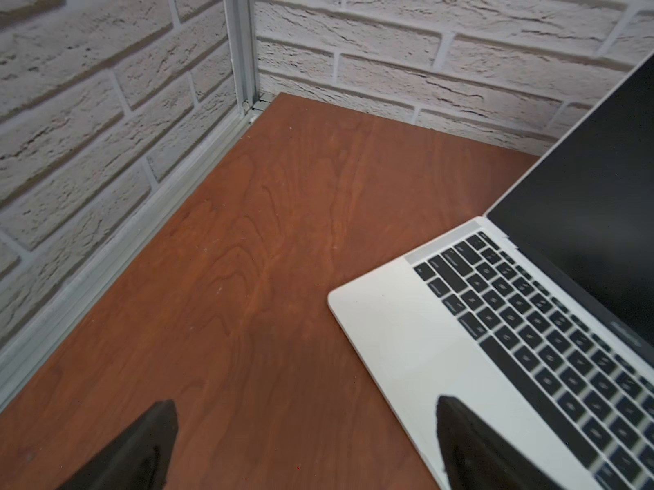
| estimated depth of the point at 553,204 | 29.2 centimetres |
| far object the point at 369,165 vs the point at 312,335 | the point at 369,165 |
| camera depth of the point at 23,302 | 23.2 centimetres |
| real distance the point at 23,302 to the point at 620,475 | 48.8 centimetres |
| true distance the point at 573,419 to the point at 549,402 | 1.6 centimetres |
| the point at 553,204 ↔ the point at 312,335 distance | 27.0 centimetres |
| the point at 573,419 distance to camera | 21.4 centimetres |
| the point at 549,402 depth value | 21.9 centimetres |
